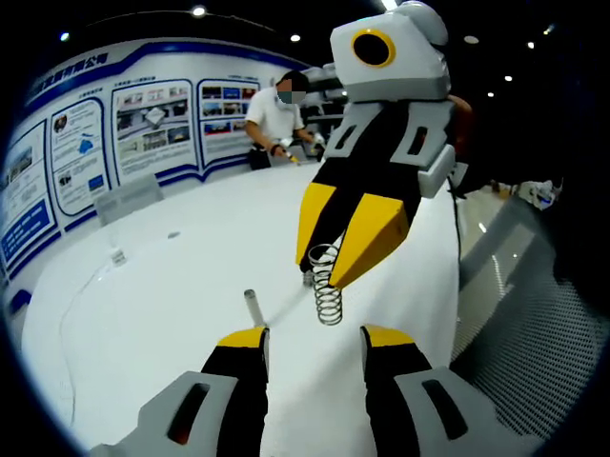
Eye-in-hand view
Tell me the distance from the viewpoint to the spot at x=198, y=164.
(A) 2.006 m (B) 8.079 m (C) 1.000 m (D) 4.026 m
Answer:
A
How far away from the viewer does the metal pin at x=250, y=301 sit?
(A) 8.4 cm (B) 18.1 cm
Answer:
B
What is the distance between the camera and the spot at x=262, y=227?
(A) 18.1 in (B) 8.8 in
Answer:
A
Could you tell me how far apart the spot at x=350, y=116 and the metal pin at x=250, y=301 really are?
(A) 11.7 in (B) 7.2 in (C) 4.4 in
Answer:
B
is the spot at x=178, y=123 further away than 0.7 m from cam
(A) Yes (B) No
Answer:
A
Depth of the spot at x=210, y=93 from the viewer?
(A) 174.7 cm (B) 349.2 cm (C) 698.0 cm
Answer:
A
